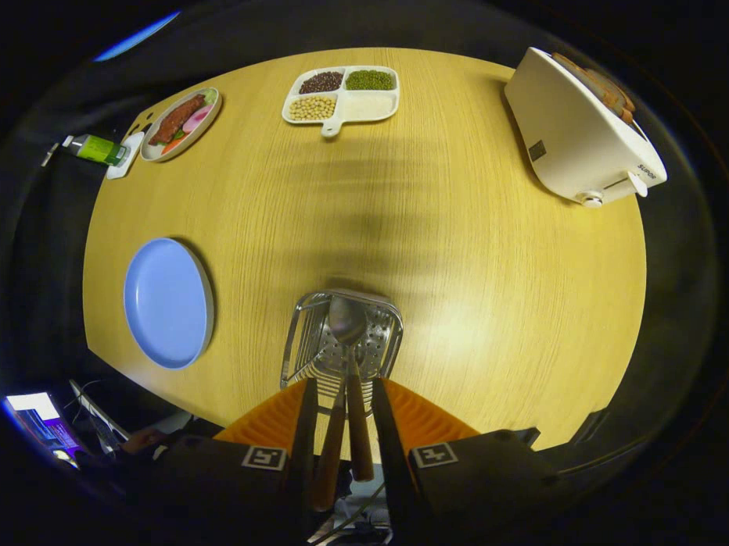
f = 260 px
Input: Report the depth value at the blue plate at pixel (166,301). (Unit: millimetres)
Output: 297
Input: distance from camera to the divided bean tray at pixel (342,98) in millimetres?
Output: 268
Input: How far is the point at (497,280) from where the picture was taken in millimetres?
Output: 238
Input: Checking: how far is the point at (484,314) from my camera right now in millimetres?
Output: 239
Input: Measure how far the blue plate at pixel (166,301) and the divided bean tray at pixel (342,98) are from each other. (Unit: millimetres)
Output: 418
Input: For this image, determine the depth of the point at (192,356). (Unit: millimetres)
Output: 275
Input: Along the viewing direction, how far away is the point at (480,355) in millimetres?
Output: 237
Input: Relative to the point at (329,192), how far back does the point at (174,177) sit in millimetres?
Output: 47
